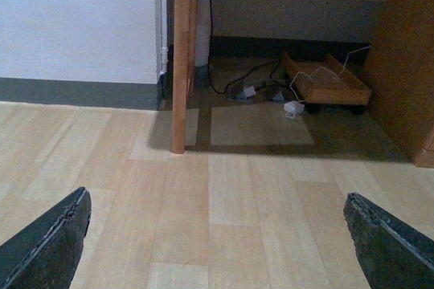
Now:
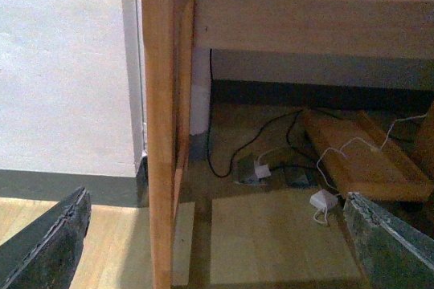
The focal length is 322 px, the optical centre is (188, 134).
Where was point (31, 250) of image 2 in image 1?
on the gripper
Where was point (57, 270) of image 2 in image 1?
on the gripper
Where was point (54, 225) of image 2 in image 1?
on the gripper
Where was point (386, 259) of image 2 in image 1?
on the gripper
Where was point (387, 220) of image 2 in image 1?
on the gripper
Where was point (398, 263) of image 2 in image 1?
on the gripper
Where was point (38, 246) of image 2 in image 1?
on the gripper
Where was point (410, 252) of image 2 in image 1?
on the gripper
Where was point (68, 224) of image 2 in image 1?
on the gripper
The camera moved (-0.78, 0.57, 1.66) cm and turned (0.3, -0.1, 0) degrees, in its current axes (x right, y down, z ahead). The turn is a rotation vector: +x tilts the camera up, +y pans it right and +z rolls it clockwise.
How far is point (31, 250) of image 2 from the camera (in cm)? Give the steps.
Match in image 1: it moves with the camera, so can't triangulate
Estimated depth: about 7.1 cm
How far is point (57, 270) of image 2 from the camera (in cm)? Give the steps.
Match in image 1: it moves with the camera, so can't triangulate
Estimated depth: about 8.1 cm
